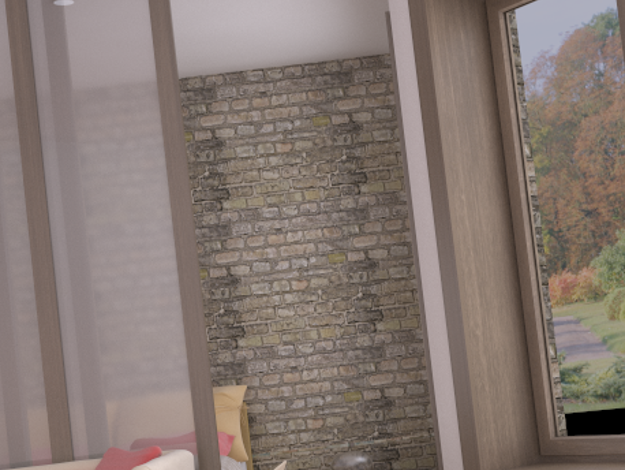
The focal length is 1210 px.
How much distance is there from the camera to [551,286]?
561 centimetres

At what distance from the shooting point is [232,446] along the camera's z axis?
8319 mm

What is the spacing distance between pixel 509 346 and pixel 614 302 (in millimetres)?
606

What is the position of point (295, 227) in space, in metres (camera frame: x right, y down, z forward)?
(-0.12, -0.05, 8.78)

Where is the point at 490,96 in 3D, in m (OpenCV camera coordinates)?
(0.86, -0.67, 5.85)

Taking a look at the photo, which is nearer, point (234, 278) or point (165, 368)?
point (165, 368)

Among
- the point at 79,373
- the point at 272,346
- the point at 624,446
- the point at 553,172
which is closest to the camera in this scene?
the point at 624,446

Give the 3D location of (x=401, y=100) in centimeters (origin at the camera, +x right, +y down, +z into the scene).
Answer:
(44, -65, 590)

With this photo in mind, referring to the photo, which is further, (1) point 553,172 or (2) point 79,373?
(2) point 79,373

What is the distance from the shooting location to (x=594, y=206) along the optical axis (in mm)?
5386

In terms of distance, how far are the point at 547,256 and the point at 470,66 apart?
0.99 metres

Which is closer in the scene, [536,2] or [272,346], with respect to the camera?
[536,2]

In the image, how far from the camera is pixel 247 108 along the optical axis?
8895 mm

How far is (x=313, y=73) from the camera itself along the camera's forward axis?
888 centimetres

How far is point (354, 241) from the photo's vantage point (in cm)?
874

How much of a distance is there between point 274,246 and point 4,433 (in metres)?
3.16

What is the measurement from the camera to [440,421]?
18.8 ft

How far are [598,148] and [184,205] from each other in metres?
2.01

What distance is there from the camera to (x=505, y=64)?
5804mm

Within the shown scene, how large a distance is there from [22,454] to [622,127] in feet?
10.7

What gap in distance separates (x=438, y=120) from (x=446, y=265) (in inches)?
26.6

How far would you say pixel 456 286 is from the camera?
18.3 ft

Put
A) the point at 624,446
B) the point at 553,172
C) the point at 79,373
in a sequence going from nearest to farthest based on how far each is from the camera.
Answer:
the point at 624,446 < the point at 553,172 < the point at 79,373
